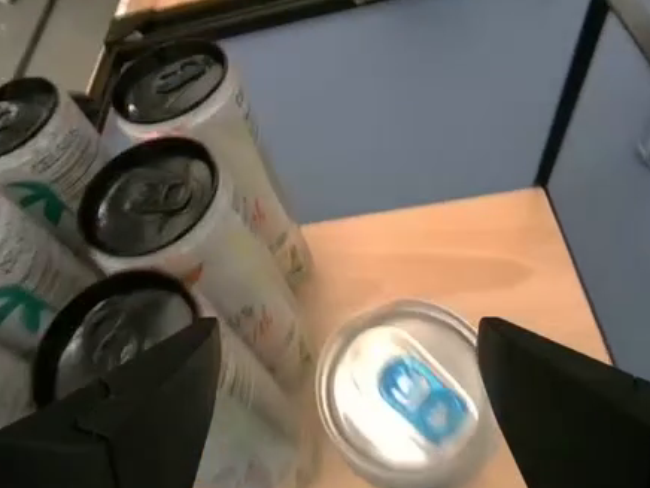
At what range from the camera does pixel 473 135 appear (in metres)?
0.452

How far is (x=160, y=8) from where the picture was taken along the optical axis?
2.058 ft

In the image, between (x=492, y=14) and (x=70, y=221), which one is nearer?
(x=70, y=221)

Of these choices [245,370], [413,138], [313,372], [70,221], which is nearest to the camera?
[245,370]

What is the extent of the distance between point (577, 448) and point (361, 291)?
0.257 metres

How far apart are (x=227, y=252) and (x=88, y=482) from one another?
12.8 cm

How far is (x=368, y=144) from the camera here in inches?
18.54

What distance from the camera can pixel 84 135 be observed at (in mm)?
228

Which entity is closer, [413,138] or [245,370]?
[245,370]

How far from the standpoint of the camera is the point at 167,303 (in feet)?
0.469

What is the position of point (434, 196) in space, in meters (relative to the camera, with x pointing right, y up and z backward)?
(0.093, 0.041, -0.421)

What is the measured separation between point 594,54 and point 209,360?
24.9 centimetres

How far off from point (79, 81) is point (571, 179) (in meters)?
2.044

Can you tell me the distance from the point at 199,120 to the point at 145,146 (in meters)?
0.027

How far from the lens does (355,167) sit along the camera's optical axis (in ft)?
1.501

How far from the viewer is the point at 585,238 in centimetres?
40.9

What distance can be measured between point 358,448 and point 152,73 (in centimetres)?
17.9

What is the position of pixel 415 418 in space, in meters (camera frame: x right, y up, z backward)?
(0.031, -0.061, -0.169)

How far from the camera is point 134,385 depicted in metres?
0.070

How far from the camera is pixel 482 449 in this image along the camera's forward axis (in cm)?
16.6

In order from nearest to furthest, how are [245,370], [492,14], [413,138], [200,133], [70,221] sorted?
[245,370] → [200,133] → [70,221] → [413,138] → [492,14]

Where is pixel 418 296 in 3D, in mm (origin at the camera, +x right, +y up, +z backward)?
(61, -35, -321)
